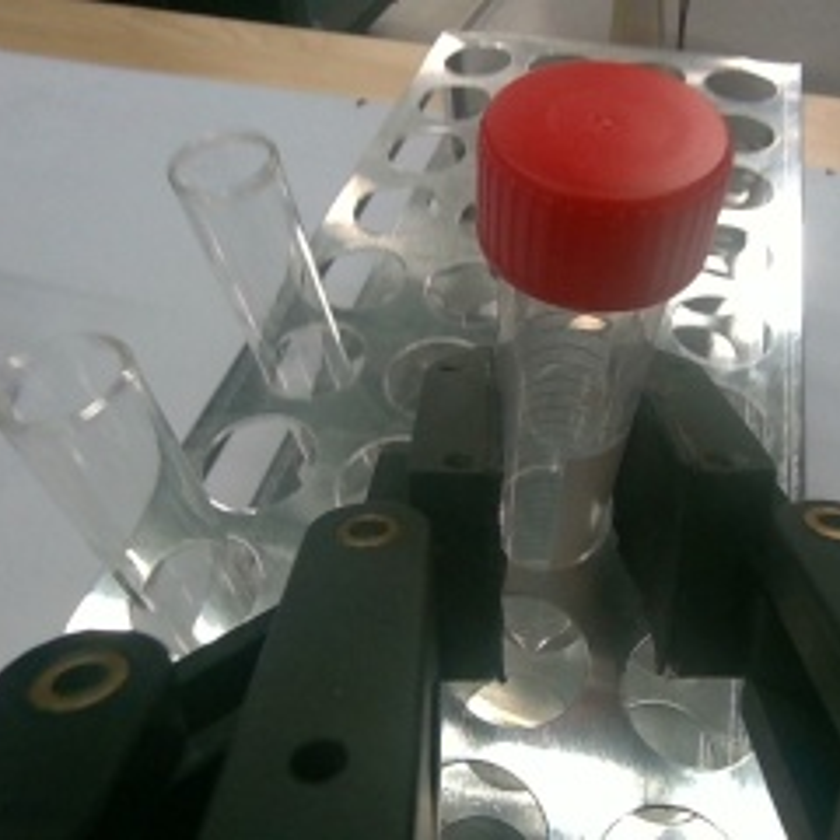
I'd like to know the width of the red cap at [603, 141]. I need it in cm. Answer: 1.9
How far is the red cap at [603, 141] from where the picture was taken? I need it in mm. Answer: 57
